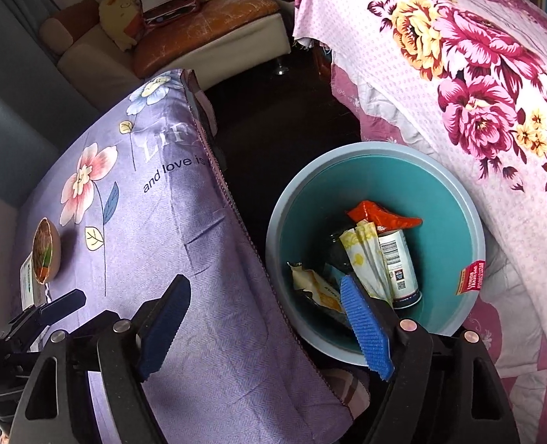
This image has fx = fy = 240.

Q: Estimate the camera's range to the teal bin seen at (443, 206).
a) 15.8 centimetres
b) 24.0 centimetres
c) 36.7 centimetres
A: b) 24.0 centimetres
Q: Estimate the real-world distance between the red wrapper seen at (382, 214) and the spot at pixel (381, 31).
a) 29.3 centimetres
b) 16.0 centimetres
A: a) 29.3 centimetres
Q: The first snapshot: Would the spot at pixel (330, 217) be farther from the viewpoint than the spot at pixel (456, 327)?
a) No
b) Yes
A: b) Yes
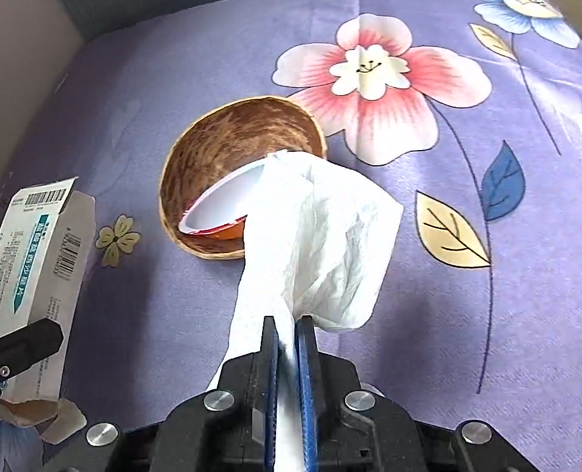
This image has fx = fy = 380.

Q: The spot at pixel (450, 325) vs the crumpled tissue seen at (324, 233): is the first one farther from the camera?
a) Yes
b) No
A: a) Yes
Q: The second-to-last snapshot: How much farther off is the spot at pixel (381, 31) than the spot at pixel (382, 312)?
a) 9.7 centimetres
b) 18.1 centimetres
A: b) 18.1 centimetres
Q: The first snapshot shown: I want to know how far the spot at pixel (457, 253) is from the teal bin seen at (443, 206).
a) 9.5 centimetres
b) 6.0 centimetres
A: b) 6.0 centimetres
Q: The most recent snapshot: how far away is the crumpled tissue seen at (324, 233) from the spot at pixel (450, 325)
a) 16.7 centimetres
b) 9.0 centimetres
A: b) 9.0 centimetres
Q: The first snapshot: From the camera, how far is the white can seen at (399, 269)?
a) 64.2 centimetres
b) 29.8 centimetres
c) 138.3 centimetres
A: b) 29.8 centimetres
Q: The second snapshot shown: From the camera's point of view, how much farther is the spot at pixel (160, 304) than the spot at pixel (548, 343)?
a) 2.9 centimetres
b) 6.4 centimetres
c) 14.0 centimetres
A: b) 6.4 centimetres
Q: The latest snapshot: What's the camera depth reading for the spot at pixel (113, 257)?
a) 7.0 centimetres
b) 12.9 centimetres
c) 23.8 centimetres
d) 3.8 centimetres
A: c) 23.8 centimetres
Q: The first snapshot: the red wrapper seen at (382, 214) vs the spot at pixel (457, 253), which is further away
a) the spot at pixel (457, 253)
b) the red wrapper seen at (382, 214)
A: b) the red wrapper seen at (382, 214)
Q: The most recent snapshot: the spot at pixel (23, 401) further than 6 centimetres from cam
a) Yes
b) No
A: a) Yes
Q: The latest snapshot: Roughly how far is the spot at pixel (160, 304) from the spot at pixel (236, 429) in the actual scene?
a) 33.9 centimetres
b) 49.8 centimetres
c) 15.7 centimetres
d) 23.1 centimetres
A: c) 15.7 centimetres
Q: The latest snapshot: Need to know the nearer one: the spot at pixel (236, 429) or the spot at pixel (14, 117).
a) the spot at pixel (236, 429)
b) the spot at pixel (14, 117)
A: a) the spot at pixel (236, 429)
